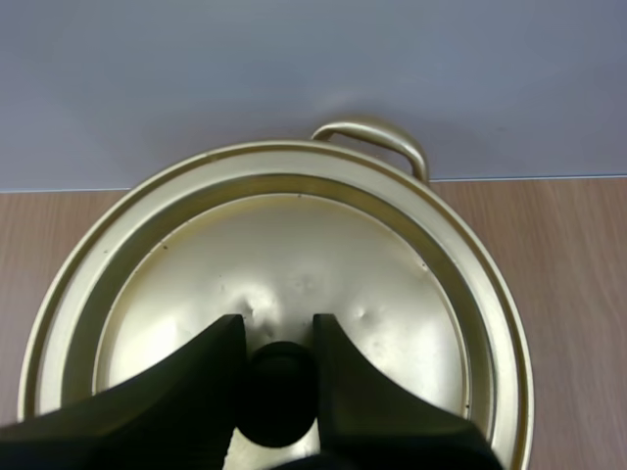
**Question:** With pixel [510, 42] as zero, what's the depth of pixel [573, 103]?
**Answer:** 3.4 centimeters.

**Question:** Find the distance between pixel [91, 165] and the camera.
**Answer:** 21.0 centimeters.

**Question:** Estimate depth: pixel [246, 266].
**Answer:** 14.2 centimeters.

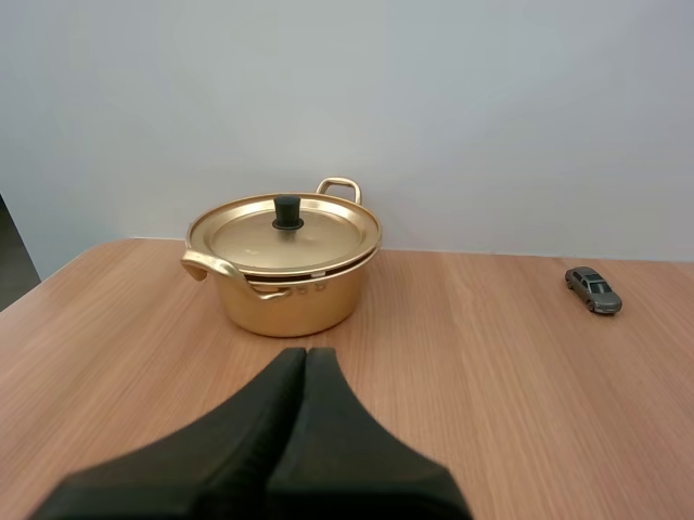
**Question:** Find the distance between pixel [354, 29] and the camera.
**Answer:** 39.6 centimeters.

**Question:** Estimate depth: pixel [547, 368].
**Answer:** 32.9 centimeters.

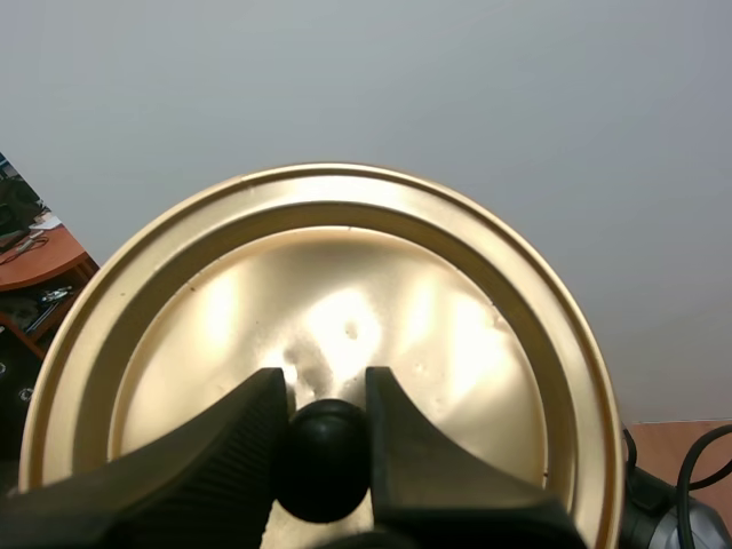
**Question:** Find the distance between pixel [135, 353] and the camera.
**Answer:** 14.5 centimeters.

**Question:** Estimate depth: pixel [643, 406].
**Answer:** 56.8 centimeters.

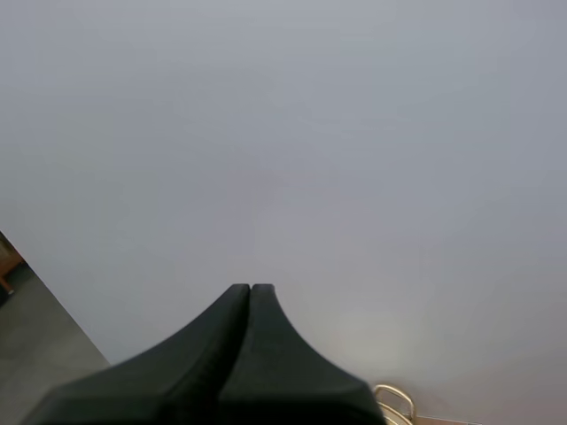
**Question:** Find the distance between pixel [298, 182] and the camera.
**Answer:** 28.3 centimeters.

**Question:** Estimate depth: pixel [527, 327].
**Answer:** 32.7 centimeters.

